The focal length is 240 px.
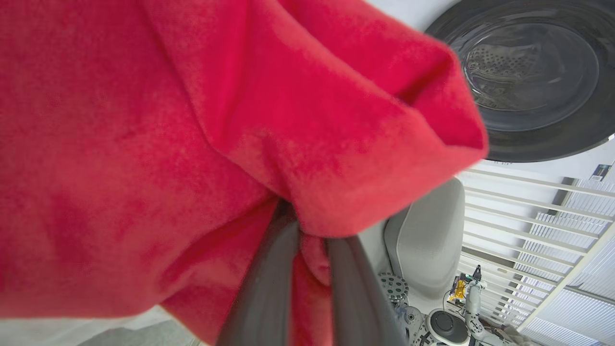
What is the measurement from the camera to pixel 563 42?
369 mm
